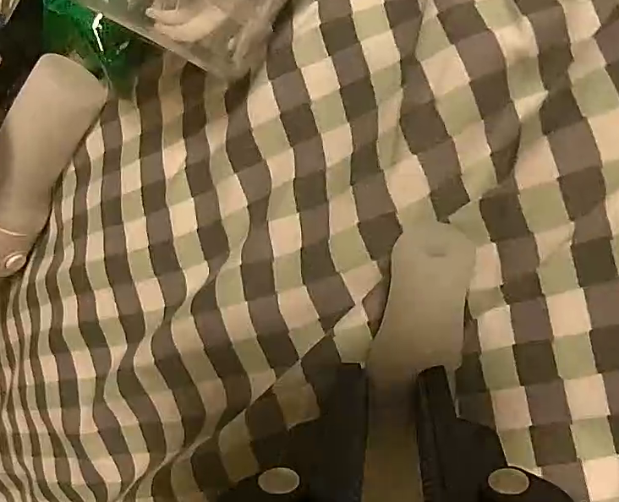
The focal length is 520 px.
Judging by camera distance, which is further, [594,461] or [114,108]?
[114,108]

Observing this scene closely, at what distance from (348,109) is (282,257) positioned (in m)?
0.038

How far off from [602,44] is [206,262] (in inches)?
4.23

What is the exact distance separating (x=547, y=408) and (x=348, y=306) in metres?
0.047

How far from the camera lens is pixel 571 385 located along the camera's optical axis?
8.6 centimetres

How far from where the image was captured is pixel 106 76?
155 millimetres

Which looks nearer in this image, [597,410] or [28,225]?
[597,410]

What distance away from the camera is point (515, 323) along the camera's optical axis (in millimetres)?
93

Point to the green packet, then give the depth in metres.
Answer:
(68, 19), 0.139 metres

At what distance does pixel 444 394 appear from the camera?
96 millimetres

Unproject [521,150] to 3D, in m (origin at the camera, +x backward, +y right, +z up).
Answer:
(-0.095, 0.041, 0.020)

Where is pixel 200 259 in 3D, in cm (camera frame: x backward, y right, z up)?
(-13.6, -2.9, -0.2)

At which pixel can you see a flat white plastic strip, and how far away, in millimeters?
(425, 297), 102 millimeters

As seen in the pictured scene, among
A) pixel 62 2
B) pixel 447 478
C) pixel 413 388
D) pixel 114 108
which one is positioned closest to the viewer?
pixel 447 478

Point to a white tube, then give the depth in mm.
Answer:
[28,161], 158 mm

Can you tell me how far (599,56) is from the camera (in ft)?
0.287

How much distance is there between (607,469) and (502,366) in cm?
3.0

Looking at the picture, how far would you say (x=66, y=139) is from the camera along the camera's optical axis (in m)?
0.161

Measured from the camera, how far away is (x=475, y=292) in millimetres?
98

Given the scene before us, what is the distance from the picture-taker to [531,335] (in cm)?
9.1
